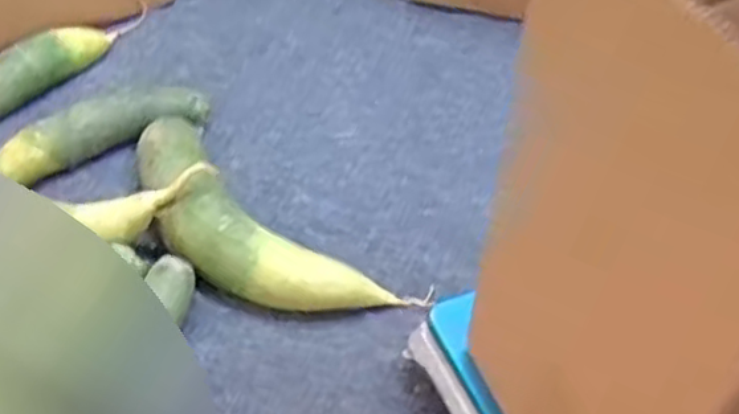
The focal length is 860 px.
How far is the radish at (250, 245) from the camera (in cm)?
75.8
